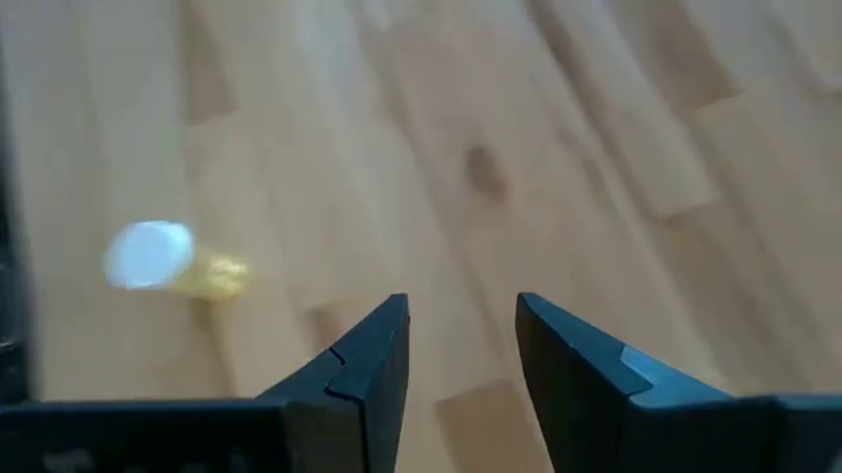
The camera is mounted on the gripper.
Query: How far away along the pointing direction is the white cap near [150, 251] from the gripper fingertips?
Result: It's 5.2 cm.
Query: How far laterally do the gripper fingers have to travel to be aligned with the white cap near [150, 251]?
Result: 11.6 cm left to line up with the white cap near [150, 251].
